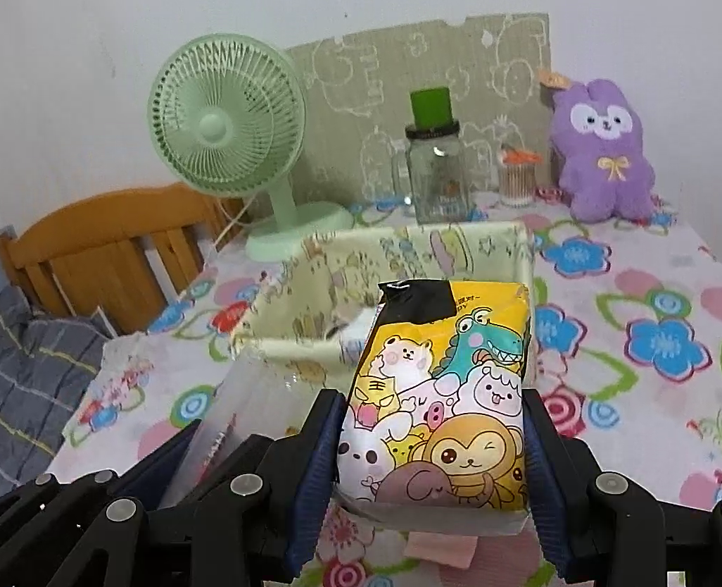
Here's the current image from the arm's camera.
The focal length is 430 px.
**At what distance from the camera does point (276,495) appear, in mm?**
Somewhere near 77 millimeters.

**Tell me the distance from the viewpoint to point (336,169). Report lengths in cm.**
71.2 centimeters from the camera.

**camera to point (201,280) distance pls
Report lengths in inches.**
Point (201,280) sits about 24.2 inches away.

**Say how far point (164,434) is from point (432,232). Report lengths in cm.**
Roughly 30.3 centimeters in a straight line.

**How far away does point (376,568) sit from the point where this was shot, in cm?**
Somewhere near 22.0 centimeters.

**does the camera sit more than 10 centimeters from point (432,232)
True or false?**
true

